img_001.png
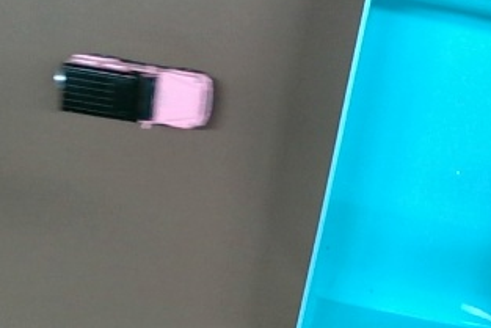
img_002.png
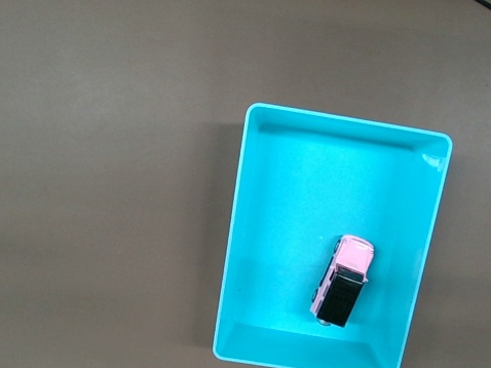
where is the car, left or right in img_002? Right.
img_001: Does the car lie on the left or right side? Left.
